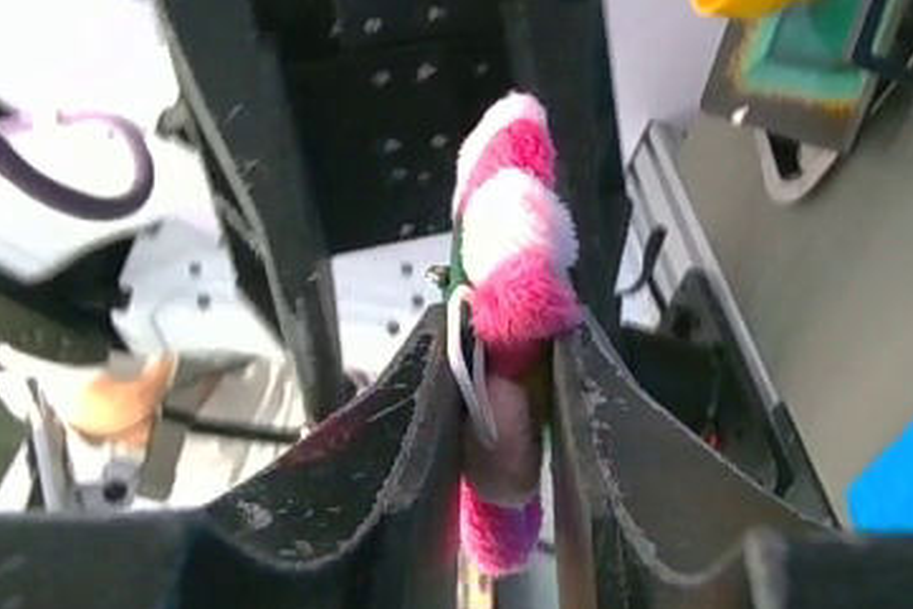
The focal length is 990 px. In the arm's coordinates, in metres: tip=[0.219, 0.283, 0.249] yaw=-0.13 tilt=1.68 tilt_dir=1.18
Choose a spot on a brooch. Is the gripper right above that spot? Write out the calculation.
Brooch: at (512, 236)
Going straight down, the gripper lands: right of the image
Offset right in the image ≈ 0.024 m (as if seen from straight overhead; perspective puts the point's pixel left of the landing spot)
Offset up in the image ≈ -0.012 m
Image right, in the arm's axes = (cos(yaw), sin(yaw)) = (cos(-0.13), sin(-0.13)) = (0.992, -0.130)
Image up, in the arm's axes = (-sin(yaw), cos(yaw)) = (0.130, 0.992)
Move = offset right × image right + offset up × image up = 0.024 × (0.992, -0.130) + (-0.012) × (0.130, 0.992) = (0.022, -0.015) m
Target = tip + move = (0.219, 0.283) + (0.022, -0.015) = (0.241, 0.268) m
Length of the move = √(0.022² + (-0.015)²) = 0.027 m
Lined up (within 0.02 m)? 0.027 ≥ 0.02, so no
